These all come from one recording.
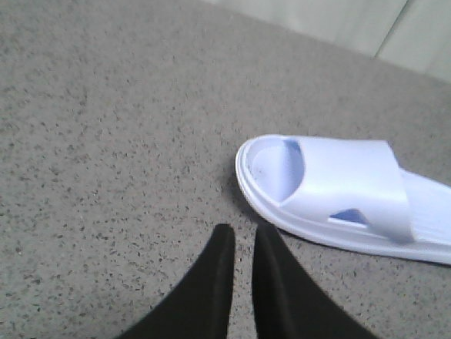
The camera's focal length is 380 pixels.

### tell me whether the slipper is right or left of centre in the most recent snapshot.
right

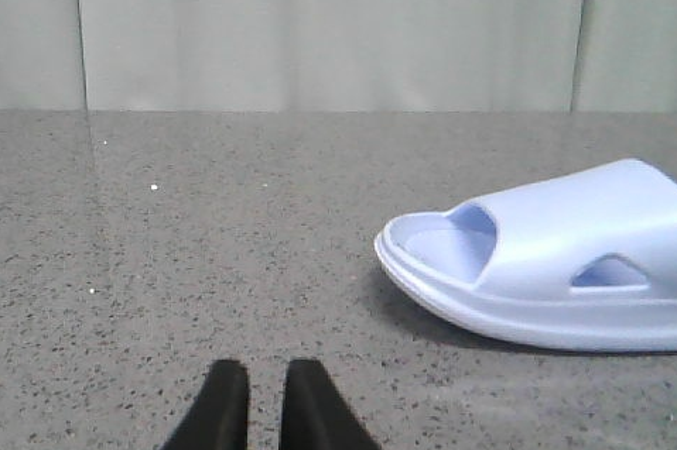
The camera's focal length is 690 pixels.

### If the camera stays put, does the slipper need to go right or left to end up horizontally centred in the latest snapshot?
left

